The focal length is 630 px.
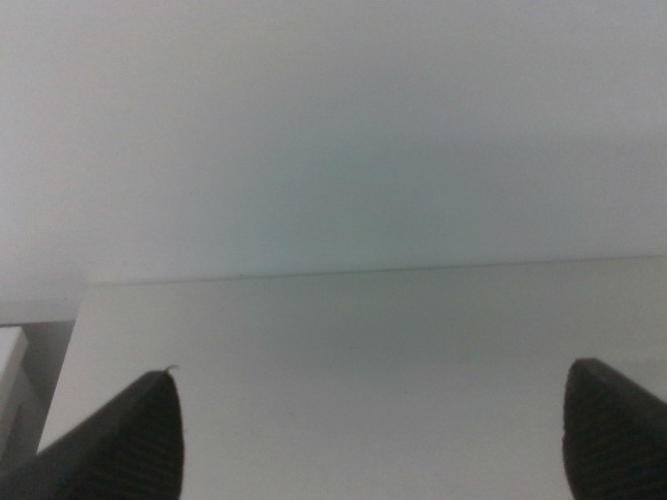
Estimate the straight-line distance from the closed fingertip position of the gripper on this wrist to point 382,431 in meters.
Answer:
0.47

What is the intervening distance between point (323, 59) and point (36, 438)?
0.48m

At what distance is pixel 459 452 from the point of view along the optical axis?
0.55 meters

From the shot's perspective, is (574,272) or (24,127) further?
(574,272)

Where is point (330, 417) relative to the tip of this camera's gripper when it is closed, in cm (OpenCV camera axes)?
(-1.0, 12.2, 45.9)

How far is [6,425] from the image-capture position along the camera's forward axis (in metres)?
0.62

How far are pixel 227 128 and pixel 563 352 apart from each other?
403 millimetres

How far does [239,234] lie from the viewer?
0.68 metres

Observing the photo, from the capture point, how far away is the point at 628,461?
9.4 centimetres

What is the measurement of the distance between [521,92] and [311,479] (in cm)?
40.4

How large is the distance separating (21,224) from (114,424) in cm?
62.3

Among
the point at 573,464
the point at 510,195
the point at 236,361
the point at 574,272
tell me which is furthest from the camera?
the point at 574,272

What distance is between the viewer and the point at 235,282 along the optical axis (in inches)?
28.19

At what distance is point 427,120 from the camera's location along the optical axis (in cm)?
61.0

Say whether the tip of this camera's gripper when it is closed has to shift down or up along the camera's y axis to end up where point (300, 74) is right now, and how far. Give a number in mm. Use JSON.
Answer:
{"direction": "up", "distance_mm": 190}

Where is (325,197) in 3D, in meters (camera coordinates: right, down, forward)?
(-0.008, -0.055, 0.659)

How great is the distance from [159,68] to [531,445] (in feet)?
1.53

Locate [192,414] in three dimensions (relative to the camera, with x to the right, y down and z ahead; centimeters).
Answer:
(-12.9, 15.1, 58.1)

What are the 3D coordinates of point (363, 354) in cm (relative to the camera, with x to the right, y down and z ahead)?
(3.0, 10.6, 63.6)

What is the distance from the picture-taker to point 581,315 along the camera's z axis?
67.9 centimetres

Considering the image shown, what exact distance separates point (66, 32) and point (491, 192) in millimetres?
433

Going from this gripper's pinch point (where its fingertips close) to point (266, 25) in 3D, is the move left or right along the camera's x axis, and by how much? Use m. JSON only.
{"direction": "left", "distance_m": 0.065}

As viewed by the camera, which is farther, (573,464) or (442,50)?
(442,50)

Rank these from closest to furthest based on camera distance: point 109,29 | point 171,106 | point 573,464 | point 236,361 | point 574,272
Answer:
point 573,464, point 109,29, point 171,106, point 236,361, point 574,272

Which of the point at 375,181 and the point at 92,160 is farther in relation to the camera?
the point at 375,181

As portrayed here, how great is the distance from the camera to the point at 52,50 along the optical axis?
54.0cm

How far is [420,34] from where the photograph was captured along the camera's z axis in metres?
0.56
